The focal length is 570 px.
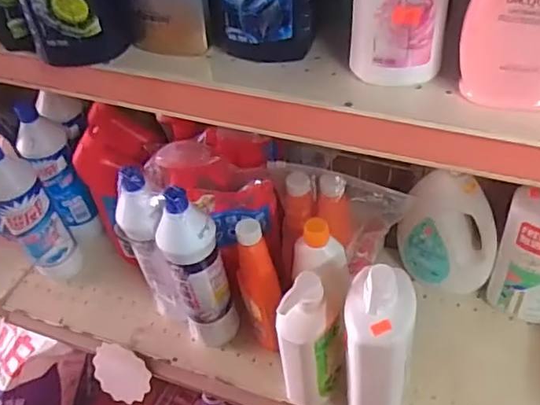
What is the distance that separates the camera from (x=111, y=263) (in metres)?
0.927

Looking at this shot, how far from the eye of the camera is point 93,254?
3.049ft

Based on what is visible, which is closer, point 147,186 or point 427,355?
point 147,186

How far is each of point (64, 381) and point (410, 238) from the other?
0.749 m

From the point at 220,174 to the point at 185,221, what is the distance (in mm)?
92

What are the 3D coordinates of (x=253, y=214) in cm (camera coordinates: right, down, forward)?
(-2.2, 1.7, 78.5)

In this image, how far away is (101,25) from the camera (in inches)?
20.36

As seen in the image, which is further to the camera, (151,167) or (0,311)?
(0,311)

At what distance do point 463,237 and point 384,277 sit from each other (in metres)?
0.228

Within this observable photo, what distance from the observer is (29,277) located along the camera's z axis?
934 mm

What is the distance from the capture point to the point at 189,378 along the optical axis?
2.653 ft

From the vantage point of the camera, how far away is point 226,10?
508 millimetres

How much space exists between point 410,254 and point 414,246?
0.061ft

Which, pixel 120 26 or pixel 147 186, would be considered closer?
pixel 120 26

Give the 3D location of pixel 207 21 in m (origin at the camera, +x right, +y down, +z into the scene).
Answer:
(-0.056, -0.161, 0.523)

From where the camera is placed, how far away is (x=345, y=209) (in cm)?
74.5

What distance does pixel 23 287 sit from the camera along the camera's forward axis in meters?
0.931

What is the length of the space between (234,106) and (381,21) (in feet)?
0.572

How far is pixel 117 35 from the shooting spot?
1.738 ft

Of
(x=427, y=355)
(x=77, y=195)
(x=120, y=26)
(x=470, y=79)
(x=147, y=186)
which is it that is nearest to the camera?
(x=470, y=79)

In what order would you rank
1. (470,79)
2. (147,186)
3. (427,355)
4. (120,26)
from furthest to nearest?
(427,355), (147,186), (120,26), (470,79)

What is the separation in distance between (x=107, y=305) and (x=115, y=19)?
1.701ft

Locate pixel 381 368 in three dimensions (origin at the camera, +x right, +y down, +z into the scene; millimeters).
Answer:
(120, 178, 599)
